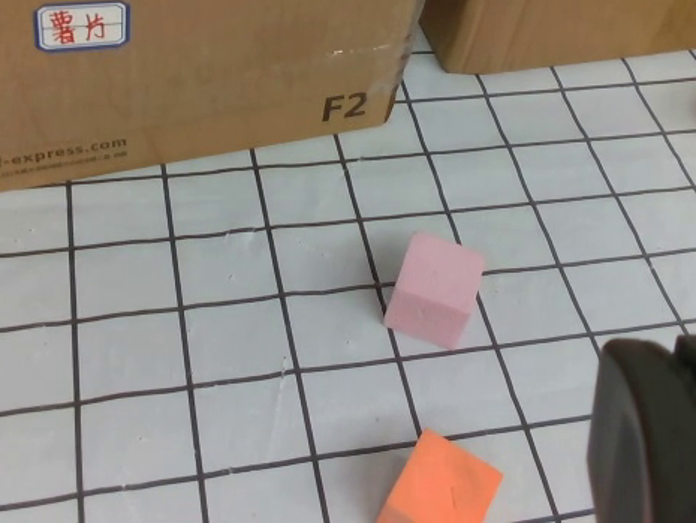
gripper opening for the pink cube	3.5 cm
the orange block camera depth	34.0 cm
